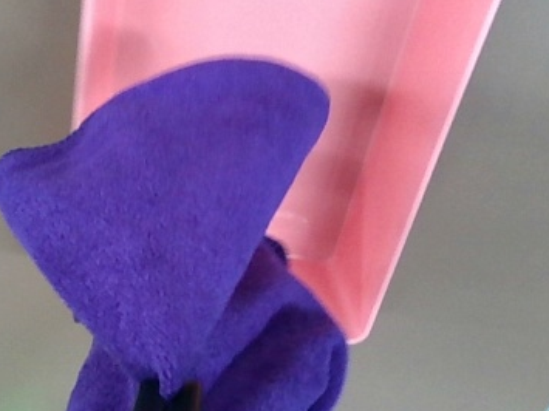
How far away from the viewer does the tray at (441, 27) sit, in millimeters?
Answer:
432 millimeters.
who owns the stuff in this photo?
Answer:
can't tell from the photo
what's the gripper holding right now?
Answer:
it looks like it's holding a purple cloth.
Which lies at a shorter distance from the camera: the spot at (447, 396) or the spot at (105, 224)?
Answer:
The spot at (105, 224).
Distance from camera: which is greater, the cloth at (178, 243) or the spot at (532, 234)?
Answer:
The spot at (532, 234).
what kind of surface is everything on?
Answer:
a plain greyish surface
